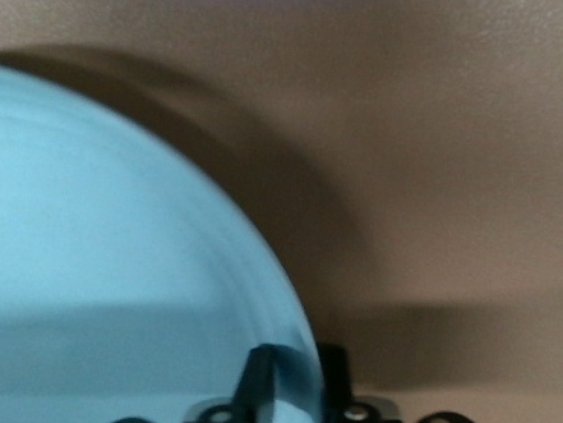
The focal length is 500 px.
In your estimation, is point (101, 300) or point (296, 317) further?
point (101, 300)

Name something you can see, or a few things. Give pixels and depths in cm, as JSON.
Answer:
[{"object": "blue plate", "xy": [88, 281], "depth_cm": 15.8}]

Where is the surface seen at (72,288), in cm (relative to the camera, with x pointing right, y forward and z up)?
(-6.4, 16.0, -2.3)

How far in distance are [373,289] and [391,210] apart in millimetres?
27

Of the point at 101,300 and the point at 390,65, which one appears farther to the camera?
the point at 101,300

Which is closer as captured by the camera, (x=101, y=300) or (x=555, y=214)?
(x=555, y=214)

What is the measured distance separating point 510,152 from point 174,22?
9.4 cm

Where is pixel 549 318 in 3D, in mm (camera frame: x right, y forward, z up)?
(81, 142, -32)

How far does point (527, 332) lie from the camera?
5.72 inches

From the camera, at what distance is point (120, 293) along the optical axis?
0.158 m

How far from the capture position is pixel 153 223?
0.146m

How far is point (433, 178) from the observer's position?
0.133 m

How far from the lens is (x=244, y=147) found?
0.139 meters

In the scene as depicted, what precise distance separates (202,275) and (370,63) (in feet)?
0.255

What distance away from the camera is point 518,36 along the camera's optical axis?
0.114 m

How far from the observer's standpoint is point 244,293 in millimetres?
149

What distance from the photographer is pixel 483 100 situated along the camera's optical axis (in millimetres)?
122

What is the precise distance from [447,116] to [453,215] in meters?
0.028
